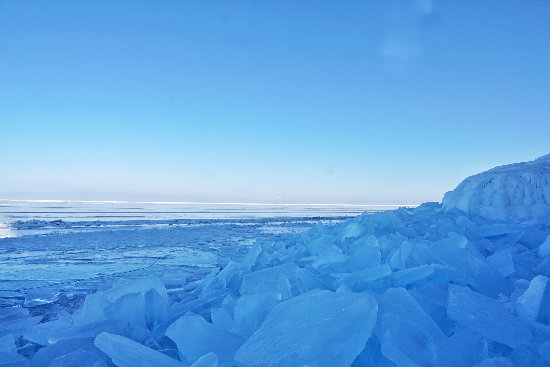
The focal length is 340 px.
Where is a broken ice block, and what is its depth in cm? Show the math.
Position in the image: (485, 317)
Edge pixels: (449, 295), (529, 342)
Size in the image = √((529 - 449)² + (342 - 295)²) = 93 px
Actual size ≈ 65.0 cm
Depth = focal length · actual size / size in the image = 340 · 65.0 / 93 = 237.6 cm
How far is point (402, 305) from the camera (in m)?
2.501
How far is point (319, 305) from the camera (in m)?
2.415
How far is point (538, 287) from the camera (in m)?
2.577
